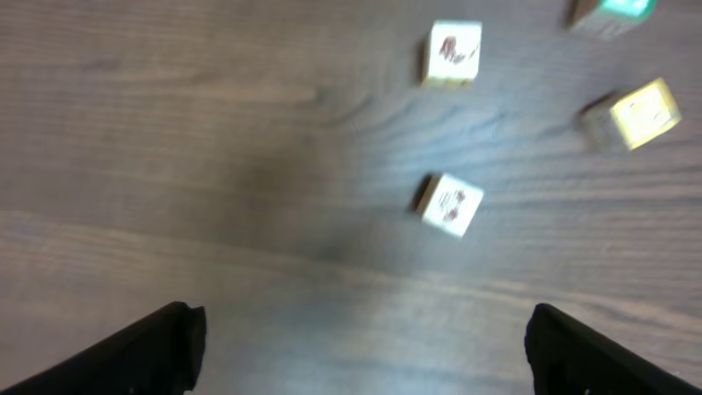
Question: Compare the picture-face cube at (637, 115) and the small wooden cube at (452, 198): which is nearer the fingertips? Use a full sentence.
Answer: Weighing the picture-face cube at (637, 115) against the small wooden cube at (452, 198), the one closer to the hand is the small wooden cube.

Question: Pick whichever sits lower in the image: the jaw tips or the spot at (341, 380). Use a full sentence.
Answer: In the image, the spot at (341, 380) appears lower than the jaw tips.

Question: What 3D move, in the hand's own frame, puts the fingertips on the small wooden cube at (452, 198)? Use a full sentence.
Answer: Measured from the fingertips in the gripper's own frame, the small wooden cube at (452, 198) lies 6.3 cm right, 2.6 cm down and 13.0 cm forward.

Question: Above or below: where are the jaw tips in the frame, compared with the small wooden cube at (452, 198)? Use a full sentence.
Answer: The jaw tips appear below the small wooden cube at (452, 198) in the frame.

